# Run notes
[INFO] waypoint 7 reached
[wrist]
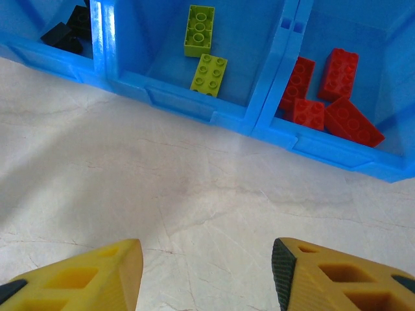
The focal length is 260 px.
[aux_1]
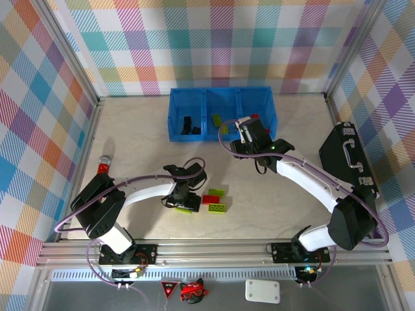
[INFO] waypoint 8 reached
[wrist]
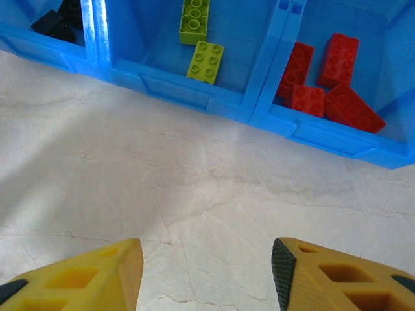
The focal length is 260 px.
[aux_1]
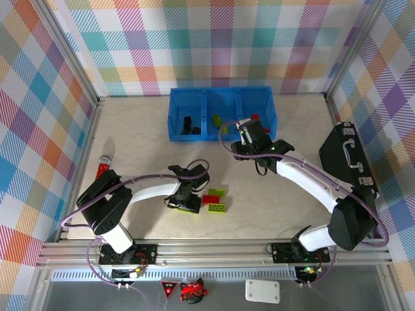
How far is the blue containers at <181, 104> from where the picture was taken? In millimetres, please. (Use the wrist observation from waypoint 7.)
250 mm
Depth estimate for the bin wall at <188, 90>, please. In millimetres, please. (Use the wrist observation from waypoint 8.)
237 mm
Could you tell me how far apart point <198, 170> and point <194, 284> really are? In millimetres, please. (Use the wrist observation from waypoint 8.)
111 mm
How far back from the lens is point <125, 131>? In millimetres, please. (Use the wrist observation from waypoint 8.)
283 mm
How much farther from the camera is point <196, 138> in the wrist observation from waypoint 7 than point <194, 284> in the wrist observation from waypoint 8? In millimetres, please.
51 mm
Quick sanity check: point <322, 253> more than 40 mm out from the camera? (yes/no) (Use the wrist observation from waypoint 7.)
Yes
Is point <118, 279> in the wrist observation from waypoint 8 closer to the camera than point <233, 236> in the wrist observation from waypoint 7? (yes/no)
Yes
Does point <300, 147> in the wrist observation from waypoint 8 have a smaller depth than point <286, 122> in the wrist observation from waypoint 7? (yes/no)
No
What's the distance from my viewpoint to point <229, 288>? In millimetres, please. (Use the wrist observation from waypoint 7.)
246 mm
